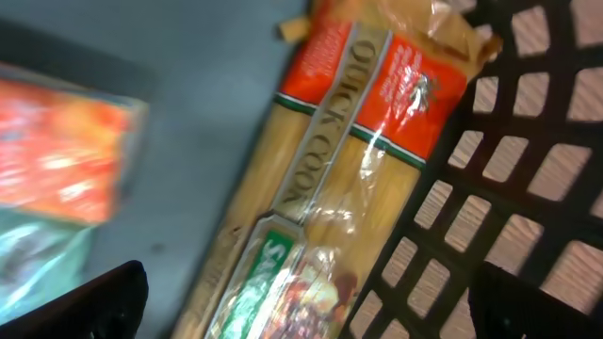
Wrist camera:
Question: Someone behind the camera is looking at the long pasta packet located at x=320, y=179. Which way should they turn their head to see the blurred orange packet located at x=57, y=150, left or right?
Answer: Left.

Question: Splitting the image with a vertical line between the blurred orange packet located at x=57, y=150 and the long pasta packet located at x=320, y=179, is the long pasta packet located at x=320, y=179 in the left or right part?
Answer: Right.

